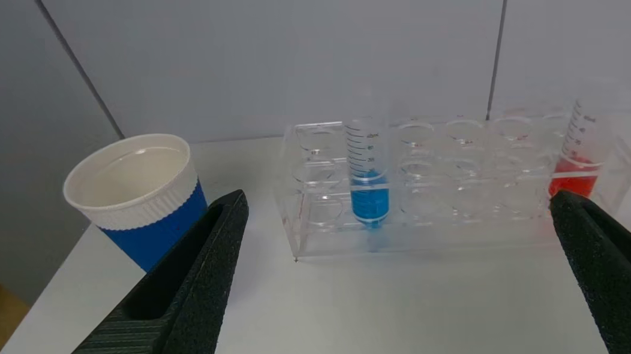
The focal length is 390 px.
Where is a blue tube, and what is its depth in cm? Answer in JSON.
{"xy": [367, 179], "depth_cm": 26.2}
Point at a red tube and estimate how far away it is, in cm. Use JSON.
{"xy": [578, 156], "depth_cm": 25.6}
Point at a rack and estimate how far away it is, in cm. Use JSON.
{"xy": [444, 198], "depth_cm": 32.5}
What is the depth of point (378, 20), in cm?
36.5
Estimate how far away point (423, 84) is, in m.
0.408
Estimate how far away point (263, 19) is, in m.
0.365
